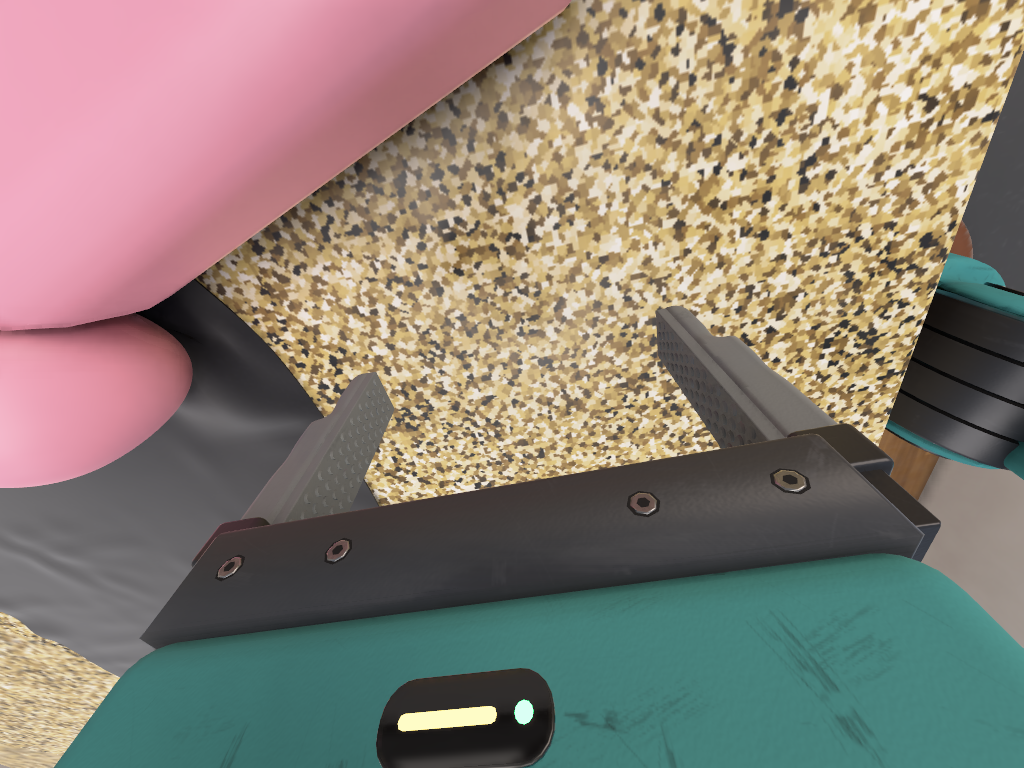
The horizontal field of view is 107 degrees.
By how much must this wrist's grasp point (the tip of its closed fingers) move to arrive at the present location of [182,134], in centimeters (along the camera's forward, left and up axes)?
(-4.3, 9.6, 6.4)

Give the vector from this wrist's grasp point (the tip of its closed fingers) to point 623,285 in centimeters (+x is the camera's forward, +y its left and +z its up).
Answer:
(7.1, -6.4, 5.0)

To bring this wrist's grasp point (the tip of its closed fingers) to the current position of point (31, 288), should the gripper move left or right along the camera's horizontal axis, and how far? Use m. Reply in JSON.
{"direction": "left", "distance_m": 0.173}

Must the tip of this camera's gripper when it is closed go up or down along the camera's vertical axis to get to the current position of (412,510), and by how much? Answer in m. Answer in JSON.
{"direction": "down", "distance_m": 0.031}

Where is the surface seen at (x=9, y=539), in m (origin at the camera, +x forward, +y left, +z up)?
(0.347, 0.460, -0.142)

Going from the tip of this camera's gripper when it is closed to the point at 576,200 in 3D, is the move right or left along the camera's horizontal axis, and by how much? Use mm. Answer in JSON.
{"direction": "right", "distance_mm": 33}

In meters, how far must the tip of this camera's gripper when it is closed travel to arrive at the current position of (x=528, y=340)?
0.092

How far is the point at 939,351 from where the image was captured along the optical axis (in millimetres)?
321

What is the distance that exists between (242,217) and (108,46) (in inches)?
2.26

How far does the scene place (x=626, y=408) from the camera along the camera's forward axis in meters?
0.271

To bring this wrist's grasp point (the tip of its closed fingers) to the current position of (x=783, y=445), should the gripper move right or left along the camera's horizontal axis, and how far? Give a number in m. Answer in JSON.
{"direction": "right", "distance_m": 0.042}

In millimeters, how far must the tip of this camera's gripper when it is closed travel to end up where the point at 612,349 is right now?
114

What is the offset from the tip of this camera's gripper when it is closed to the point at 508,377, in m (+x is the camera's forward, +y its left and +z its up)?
(0.104, 0.004, -0.004)

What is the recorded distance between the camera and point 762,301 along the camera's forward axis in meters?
0.228

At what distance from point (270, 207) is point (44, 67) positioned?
0.062m

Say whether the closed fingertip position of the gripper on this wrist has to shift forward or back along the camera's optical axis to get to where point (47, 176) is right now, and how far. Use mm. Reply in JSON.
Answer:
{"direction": "back", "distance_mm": 40}

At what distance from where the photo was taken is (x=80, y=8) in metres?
0.094

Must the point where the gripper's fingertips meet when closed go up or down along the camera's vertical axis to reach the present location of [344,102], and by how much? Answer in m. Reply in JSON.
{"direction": "up", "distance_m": 0.079}

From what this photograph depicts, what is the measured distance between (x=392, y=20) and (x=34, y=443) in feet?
0.715

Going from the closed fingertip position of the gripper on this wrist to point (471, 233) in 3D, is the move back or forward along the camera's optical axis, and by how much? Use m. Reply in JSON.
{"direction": "forward", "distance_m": 0.055}
